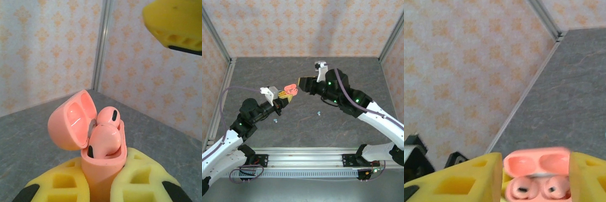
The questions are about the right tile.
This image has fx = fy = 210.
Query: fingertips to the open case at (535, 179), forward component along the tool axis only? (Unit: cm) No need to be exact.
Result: About 5 cm.
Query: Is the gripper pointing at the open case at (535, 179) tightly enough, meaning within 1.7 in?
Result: Nope.
